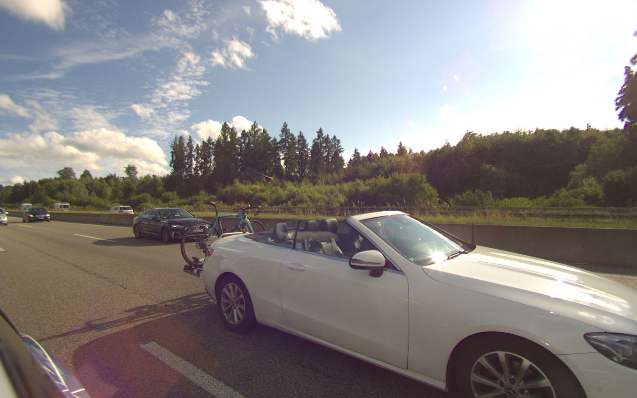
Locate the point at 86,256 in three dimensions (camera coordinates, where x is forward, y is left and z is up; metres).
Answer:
(10.10, 6.94, -1.75)

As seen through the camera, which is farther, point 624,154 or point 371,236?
point 624,154

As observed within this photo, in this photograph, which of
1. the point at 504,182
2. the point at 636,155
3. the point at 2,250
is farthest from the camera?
the point at 504,182

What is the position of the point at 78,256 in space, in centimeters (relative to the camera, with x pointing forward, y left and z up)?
(1022, 724, -177)

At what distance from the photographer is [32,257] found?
10115 millimetres

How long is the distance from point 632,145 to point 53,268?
85120 mm

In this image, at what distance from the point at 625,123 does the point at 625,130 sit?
1.47 metres

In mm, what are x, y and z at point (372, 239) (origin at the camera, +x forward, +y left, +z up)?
(4412, -778, -537)

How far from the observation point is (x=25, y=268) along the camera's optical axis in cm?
826

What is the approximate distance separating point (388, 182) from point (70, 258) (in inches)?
1283

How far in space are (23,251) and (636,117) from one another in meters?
88.4

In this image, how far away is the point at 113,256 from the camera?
996 centimetres

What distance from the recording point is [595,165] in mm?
64824

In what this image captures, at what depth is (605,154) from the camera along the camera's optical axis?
211ft

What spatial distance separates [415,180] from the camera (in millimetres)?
36086

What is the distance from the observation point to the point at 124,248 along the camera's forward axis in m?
12.2

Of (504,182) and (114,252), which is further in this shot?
(504,182)

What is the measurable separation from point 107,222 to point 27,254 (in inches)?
766

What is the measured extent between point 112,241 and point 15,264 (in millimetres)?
5702

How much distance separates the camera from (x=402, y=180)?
119 ft

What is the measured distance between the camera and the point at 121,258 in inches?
379

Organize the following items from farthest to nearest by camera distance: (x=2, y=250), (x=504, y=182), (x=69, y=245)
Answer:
(x=504, y=182), (x=69, y=245), (x=2, y=250)

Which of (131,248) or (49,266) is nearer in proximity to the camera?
(49,266)
